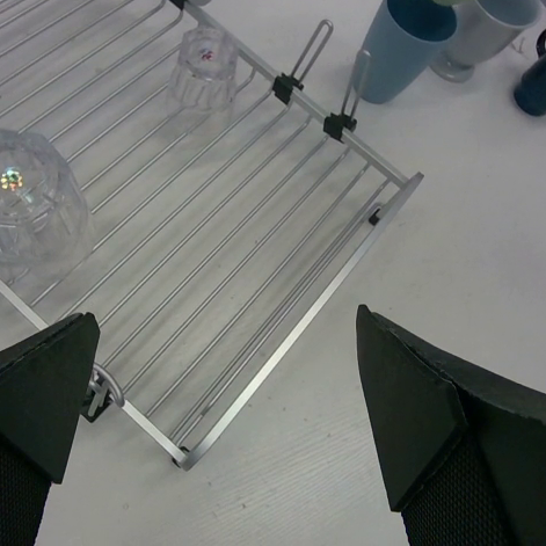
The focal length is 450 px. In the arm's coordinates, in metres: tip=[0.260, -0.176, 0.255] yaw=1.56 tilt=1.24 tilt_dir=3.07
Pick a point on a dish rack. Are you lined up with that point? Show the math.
Dish rack: pixel (232, 230)
Where the gripper would land, going straight down: (178, 412)
Offset right in the image ≈ 0.041 m
Offset up in the image ≈ 0.166 m
Image right, in the arm's axes = (cos(yaw), sin(yaw)) = (cos(1.56), sin(1.56)) = (0.011, 1.000)
Image up, in the arm's axes = (-sin(yaw), cos(yaw)) = (-1.000, 0.011)
Move = offset right × image right + offset up × image up = 0.041 × (0.011, 1.000) + 0.166 × (-1.000, 0.011) = (-0.166, 0.043) m
New position = tip + move = (0.260, -0.176) + (-0.166, 0.043) = (0.094, -0.133) m
Length of the move = √((-0.166)² + 0.043²) = 0.171 m
Lined up (within 0.02 m)? 0.171 ≥ 0.02, so no
